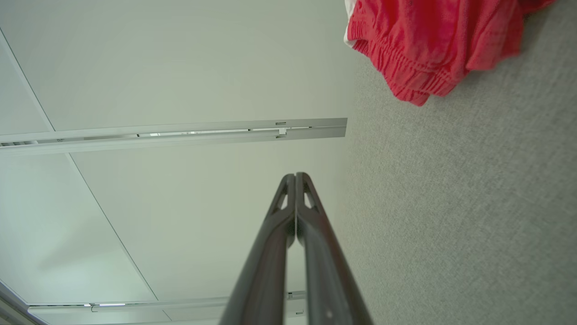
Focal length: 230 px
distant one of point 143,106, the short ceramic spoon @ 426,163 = not in view
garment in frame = yes
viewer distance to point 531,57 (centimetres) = 10.6
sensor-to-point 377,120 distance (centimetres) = 27.6
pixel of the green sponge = no green sponge in view
